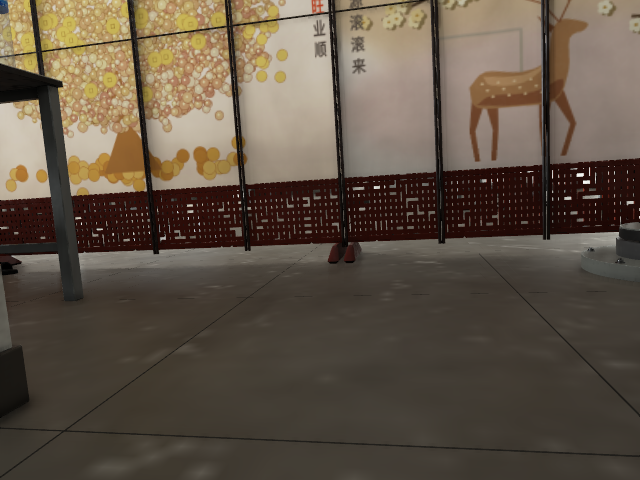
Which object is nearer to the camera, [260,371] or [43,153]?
[260,371]

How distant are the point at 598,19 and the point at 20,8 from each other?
103.68 inches

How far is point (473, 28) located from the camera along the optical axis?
6.298 feet

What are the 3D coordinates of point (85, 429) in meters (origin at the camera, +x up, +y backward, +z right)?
(-0.277, -0.677, -0.343)

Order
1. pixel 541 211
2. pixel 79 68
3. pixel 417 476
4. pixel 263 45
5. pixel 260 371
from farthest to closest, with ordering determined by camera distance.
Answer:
1. pixel 79 68
2. pixel 263 45
3. pixel 541 211
4. pixel 260 371
5. pixel 417 476

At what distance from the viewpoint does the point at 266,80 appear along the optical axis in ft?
6.911

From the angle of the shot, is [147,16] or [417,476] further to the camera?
[147,16]

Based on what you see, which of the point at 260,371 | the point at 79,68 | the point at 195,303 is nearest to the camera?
the point at 260,371

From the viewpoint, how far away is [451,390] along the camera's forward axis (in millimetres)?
729

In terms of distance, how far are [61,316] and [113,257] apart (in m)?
1.398

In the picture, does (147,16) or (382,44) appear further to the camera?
(147,16)

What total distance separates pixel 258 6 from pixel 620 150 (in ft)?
5.421

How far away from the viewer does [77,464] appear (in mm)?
588

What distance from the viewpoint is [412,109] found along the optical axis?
2.006m

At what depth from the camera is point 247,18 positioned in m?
2.087

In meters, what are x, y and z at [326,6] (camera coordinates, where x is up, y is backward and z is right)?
(1.017, -2.017, 0.028)

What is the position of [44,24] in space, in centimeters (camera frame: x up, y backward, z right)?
(105.7, -227.1, -135.1)

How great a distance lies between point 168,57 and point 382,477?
2148 mm

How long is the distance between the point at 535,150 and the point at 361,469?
1753mm

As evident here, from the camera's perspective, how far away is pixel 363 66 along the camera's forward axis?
2017 millimetres

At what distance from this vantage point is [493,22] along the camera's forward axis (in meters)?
1.905

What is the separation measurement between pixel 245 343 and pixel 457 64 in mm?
1533

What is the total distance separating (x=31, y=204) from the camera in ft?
7.891
